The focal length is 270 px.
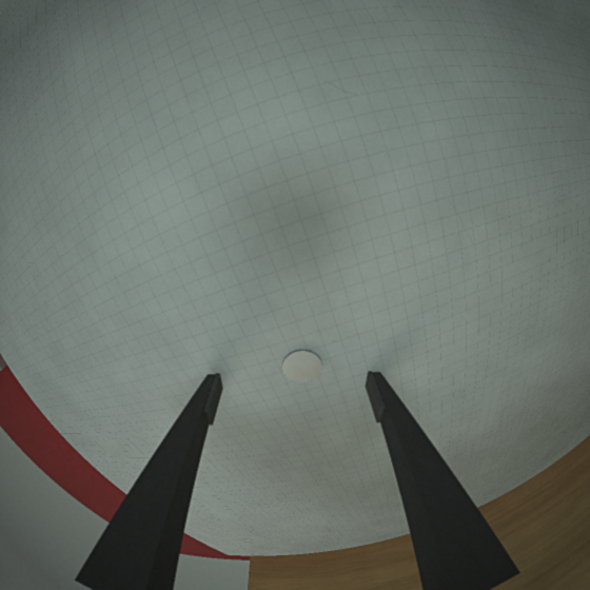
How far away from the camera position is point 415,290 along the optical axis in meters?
0.124

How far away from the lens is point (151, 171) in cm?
10.1

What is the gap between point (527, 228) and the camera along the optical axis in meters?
0.109

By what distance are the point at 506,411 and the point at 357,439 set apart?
0.134 metres

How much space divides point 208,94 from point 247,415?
0.172 meters

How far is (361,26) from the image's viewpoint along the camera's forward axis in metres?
0.075

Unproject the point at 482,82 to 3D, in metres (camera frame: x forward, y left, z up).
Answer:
(0.081, -0.090, 0.102)

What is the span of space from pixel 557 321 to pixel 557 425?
0.195m

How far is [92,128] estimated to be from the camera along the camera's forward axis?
0.292 ft

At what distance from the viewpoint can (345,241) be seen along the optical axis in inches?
4.51

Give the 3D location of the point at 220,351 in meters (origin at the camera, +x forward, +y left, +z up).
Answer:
(0.137, 0.039, -0.029)

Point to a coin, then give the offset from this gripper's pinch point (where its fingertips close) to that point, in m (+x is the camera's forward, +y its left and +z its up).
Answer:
(301, 366), offset (-0.005, -0.004, 0.010)

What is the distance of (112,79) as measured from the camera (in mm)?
80

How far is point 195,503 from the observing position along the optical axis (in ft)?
0.717
